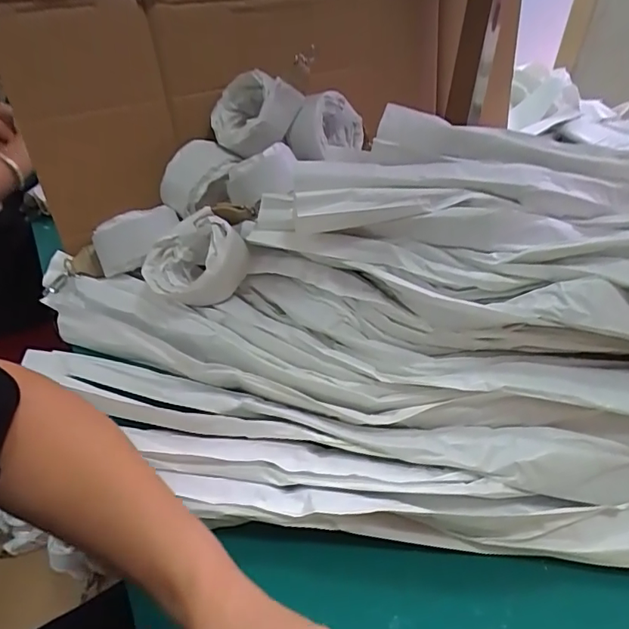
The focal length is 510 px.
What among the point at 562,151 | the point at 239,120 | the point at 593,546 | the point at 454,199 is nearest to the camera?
the point at 593,546

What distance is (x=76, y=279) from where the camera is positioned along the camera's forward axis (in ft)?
2.037

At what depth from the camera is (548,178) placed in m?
0.503

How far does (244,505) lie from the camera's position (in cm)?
38.6

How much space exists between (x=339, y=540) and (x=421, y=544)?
0.063m

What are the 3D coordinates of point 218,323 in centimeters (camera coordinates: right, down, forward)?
(-10.3, 1.0, 54.6)

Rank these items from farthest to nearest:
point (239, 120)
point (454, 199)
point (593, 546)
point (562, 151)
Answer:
point (239, 120) > point (562, 151) > point (454, 199) > point (593, 546)

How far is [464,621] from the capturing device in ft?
1.168

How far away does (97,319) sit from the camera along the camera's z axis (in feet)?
1.781

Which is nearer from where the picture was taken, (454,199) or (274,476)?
(274,476)

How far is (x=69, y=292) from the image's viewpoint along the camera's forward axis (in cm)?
63.2

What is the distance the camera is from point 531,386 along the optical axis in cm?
41.6

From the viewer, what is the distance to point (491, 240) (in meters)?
0.495

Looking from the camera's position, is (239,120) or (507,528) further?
(239,120)

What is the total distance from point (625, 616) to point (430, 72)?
2.107ft

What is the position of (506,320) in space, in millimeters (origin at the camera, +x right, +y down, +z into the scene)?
(168, 6, 441)

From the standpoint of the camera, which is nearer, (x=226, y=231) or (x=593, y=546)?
(x=593, y=546)

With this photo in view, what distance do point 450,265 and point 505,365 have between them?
0.109 metres

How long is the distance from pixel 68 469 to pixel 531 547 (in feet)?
1.083

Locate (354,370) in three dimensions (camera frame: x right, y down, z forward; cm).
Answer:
(3.8, 5.2, 47.3)

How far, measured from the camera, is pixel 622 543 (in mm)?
382

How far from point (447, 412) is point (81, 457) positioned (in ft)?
0.956

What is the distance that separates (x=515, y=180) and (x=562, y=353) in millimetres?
174
